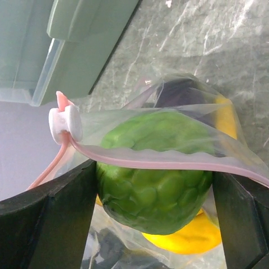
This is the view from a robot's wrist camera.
Question: Which way to the white slider at <64, 124> from the tool tip, left or right?
Answer: Left

Question: How far is the bumpy bright-green fruit at <156, 196> from the end effector fingertips?
Answer: 3.0 centimeters

